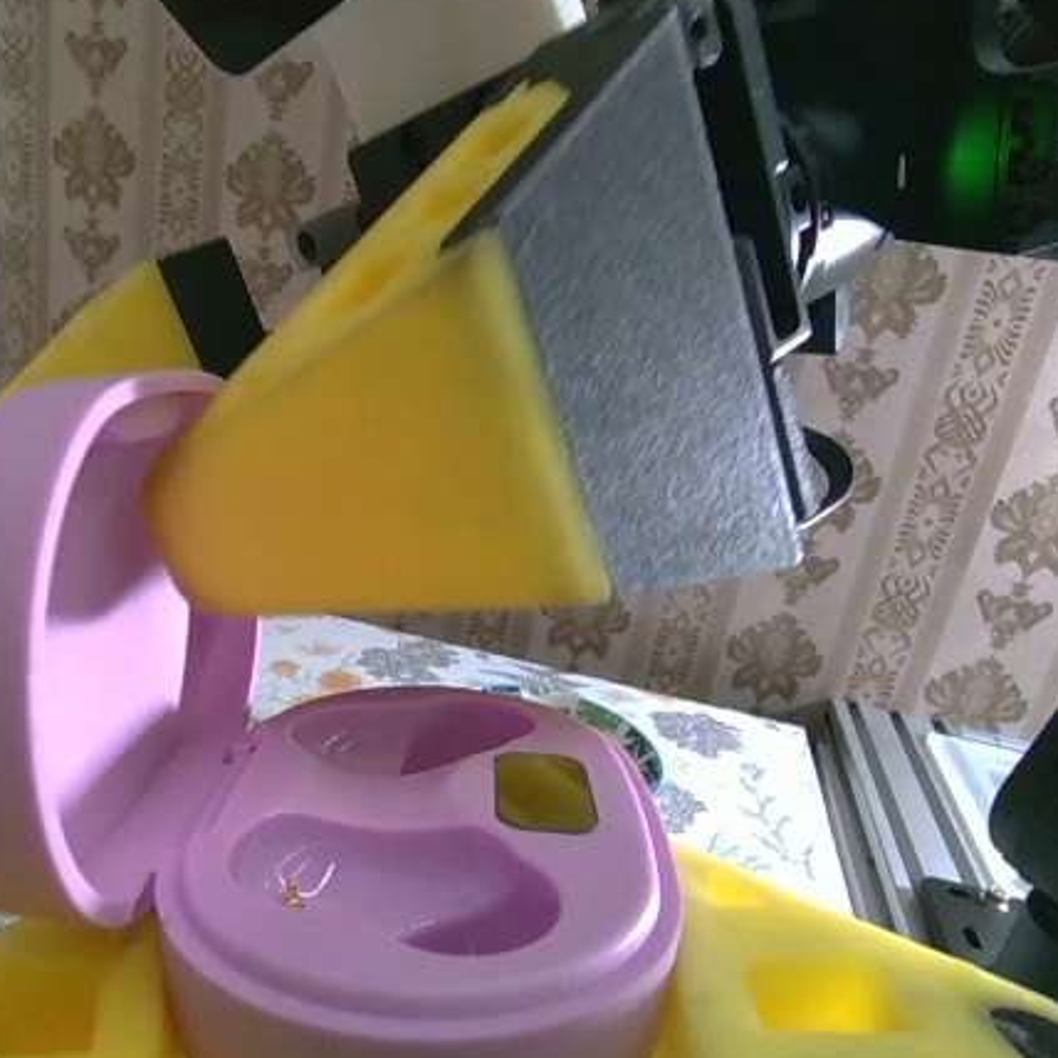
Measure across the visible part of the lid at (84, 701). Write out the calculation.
Actual span ≈ 3.5 cm
Edges: (84, 381), (84, 918)
Span in the image = 918 − 381 = 537 px
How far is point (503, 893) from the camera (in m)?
0.069
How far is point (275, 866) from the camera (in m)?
0.070
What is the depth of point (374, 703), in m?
0.101
